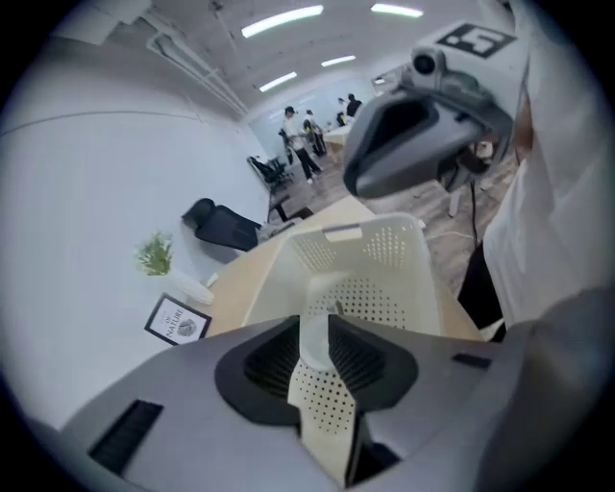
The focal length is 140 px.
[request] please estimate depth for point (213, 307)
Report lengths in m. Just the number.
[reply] 0.497
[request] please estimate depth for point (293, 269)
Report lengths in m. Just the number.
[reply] 0.330
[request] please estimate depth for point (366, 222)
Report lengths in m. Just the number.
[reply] 0.244
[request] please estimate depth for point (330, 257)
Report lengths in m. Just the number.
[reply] 0.328
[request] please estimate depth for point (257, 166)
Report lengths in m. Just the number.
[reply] 3.315
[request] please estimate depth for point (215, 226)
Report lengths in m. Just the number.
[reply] 0.974
